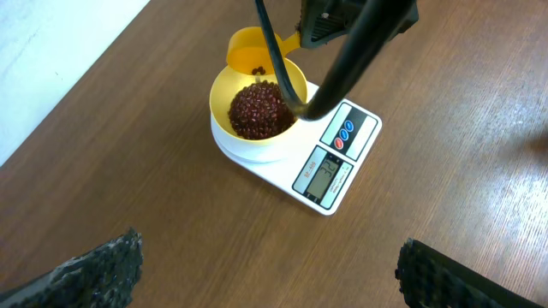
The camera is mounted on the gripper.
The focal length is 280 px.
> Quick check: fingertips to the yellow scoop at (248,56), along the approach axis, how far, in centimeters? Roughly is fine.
24
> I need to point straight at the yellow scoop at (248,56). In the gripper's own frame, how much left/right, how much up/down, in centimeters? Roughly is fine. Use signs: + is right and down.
(-3, -4)
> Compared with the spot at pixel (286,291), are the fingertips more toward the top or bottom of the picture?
top
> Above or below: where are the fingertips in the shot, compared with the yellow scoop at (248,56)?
below
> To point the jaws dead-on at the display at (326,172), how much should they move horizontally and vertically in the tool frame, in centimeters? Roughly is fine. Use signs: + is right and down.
(7, 11)
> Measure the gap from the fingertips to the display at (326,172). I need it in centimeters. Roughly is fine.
27
